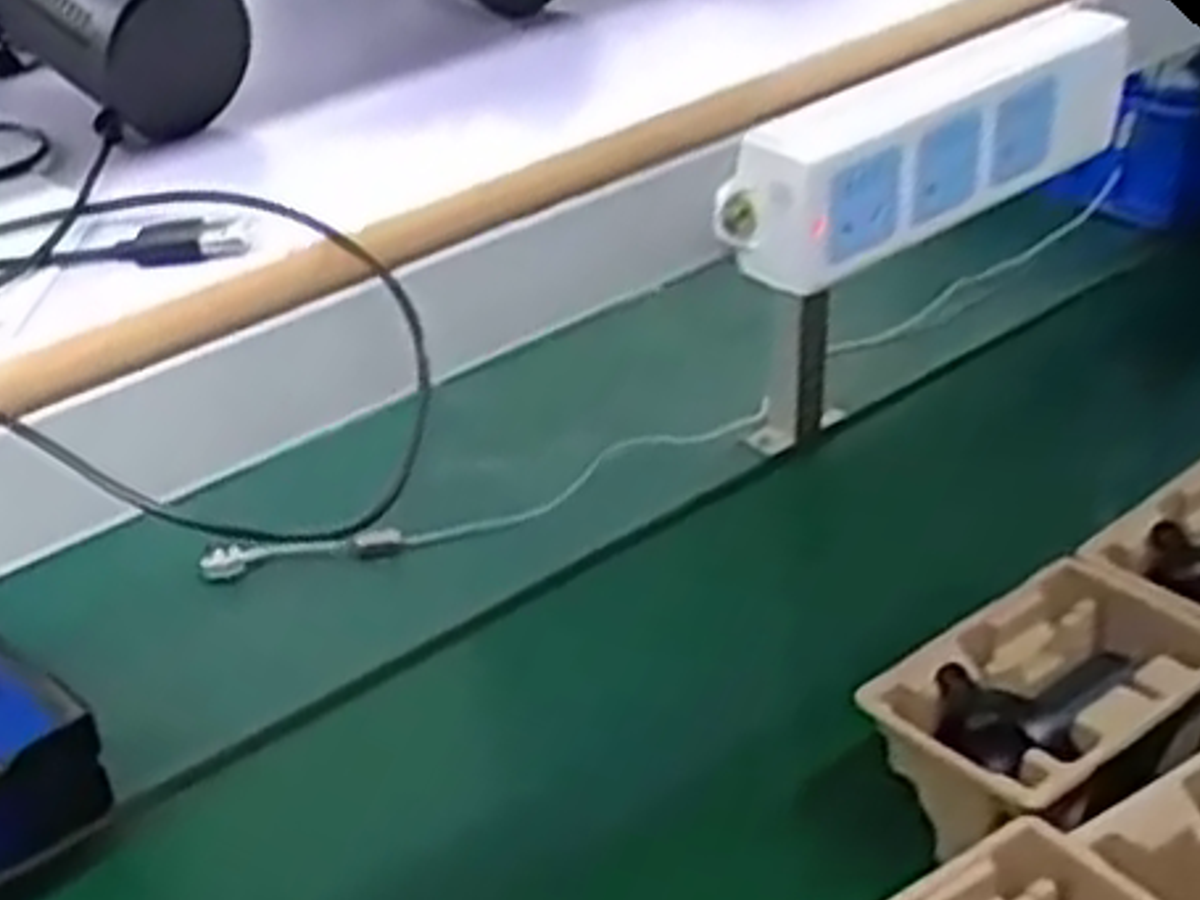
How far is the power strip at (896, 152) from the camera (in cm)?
56.2
